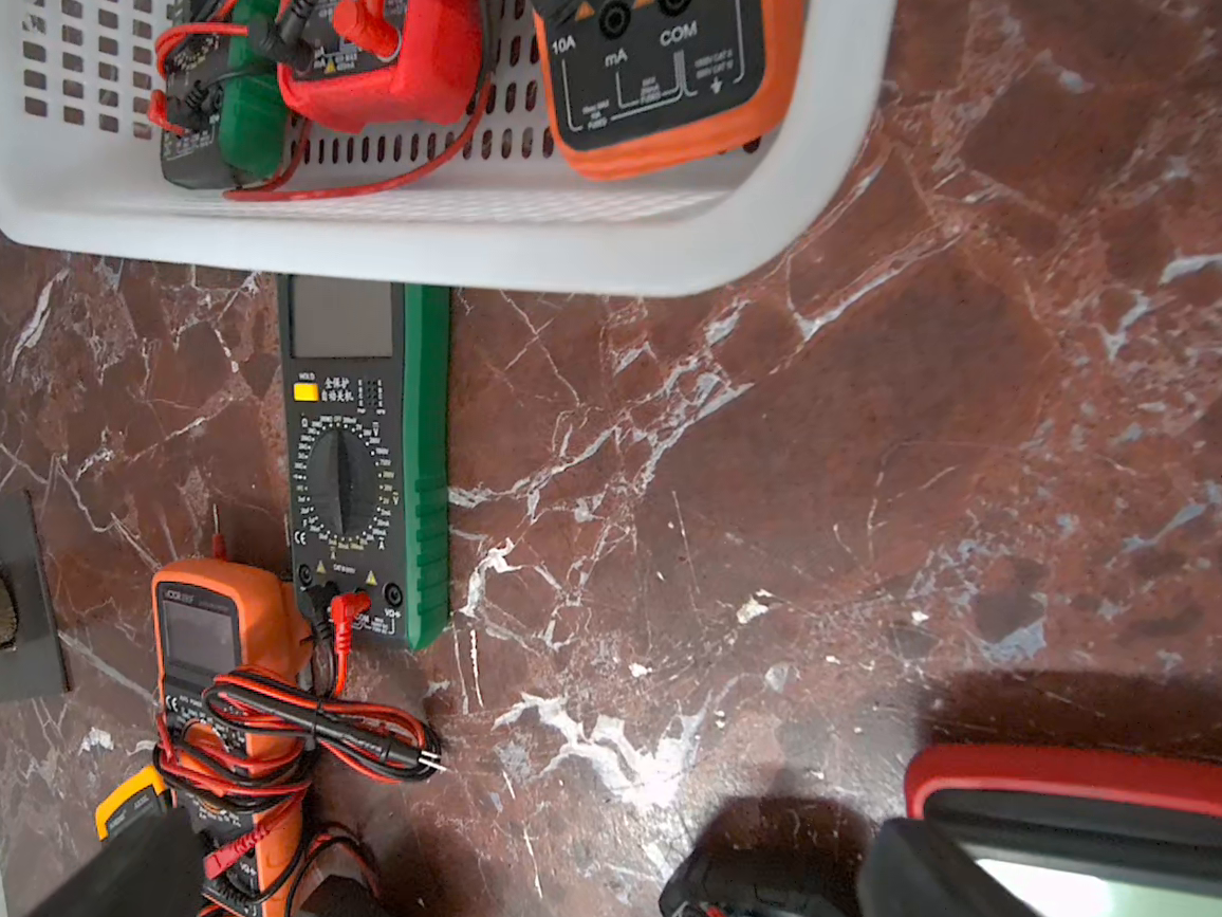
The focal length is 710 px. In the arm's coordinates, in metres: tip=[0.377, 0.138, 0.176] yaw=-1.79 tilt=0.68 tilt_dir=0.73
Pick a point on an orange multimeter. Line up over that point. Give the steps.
Orange multimeter: at (228, 623)
Spot straight below the gripper: (810, 563)
Gap right in the image: about -0.253 m
Gap up in the image: about -0.055 m
Image right, in the arm's axes = (cos(yaw), sin(yaw)) = (cos(-1.79), sin(-1.79)) = (-0.217, -0.976)
Image up, in the arm's axes = (-sin(yaw), cos(yaw)) = (0.976, -0.217)
Move = gap right * image right + gap up * image up = -0.253 * (-0.217, -0.976) + (-0.055) * (0.976, -0.217) = (0.001, 0.259) m
Goal = tip + move = (0.377, 0.138) + (0.001, 0.259) = (0.378, 0.397) m
Length of the move = sqrt(0.001^2 + 0.259^2) = 0.259 m
Lined up before moving (within 0.02 m)? 0.259 >= 0.02, so no
